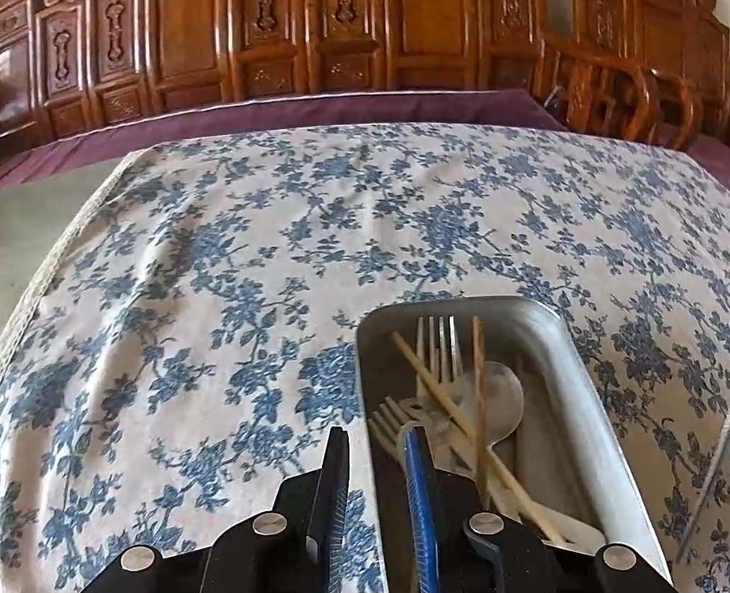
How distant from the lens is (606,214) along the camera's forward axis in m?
0.437

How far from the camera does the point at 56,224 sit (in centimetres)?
45.4

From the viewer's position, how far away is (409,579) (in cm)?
17.7

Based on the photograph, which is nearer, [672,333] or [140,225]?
[672,333]

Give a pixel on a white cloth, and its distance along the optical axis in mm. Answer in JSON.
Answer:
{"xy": [253, 277], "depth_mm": 350}

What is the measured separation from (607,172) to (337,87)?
2.833 ft

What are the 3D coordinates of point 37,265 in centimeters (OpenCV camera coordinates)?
(-37.2, -4.5, 39.2)

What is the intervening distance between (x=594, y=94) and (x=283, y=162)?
776 mm

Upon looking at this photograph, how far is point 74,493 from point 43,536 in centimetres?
3.8

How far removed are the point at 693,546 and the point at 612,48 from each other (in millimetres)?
1433

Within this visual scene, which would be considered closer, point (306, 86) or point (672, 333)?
point (672, 333)

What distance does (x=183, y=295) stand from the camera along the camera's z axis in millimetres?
340

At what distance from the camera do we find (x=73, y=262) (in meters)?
0.388

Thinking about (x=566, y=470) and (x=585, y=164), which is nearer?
(x=566, y=470)

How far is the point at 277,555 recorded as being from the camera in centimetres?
7.0

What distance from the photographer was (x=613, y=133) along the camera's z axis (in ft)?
2.631

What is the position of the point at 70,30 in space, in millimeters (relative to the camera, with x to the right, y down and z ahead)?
(-951, -886, 967)

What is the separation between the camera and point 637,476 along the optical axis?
213mm
